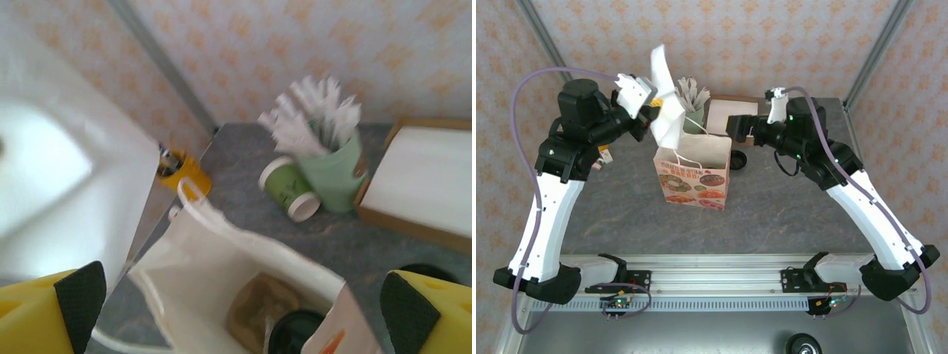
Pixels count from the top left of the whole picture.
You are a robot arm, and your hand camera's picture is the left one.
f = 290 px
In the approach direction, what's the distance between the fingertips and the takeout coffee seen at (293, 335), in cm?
15.3 cm

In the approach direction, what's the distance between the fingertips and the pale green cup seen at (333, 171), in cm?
35.1 cm

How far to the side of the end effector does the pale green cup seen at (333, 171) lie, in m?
right: 0.152 m

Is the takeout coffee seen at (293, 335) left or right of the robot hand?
right

